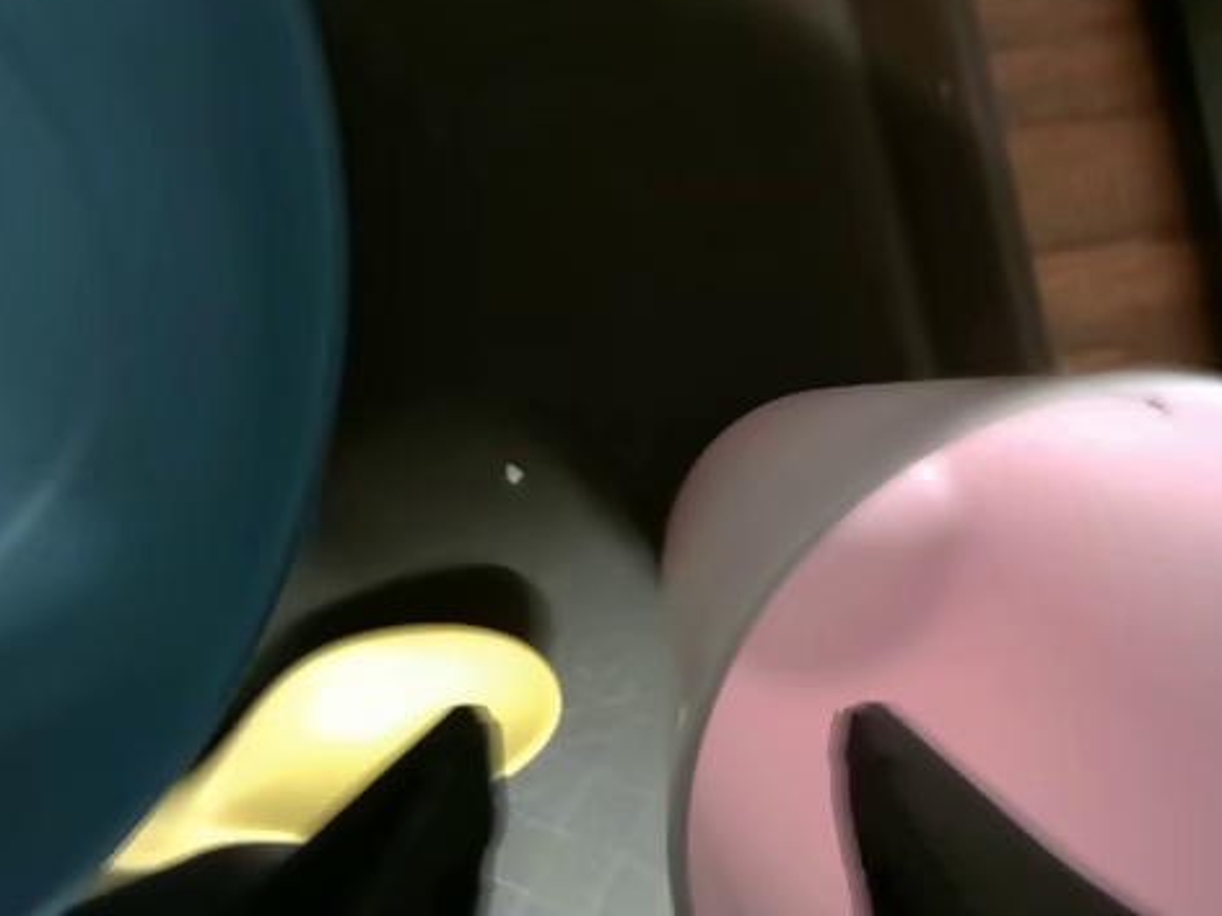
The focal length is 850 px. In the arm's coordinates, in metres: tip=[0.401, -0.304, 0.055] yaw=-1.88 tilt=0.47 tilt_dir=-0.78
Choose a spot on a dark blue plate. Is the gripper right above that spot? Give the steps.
Dark blue plate: pixel (86, 206)
Where the gripper would land: (585, 626)
Offset right in the image ≈ -0.078 m
Offset up in the image ≈ 0.069 m
Image right, in the arm's axes = (cos(yaw), sin(yaw)) = (cos(-1.88), sin(-1.88)) = (-0.304, -0.953)
Image up, in the arm's axes = (-sin(yaw), cos(yaw)) = (0.953, -0.304)
Move = offset right * image right + offset up * image up = -0.078 * (-0.304, -0.953) + 0.069 * (0.953, -0.304) = (0.089, 0.053) m
New position = tip + move = (0.401, -0.304) + (0.089, 0.053) = (0.490, -0.251) m
Length of the move = sqrt(0.089^2 + 0.053^2) = 0.104 m
Lined up (within 0.02 m)? 0.104 >= 0.02, so no
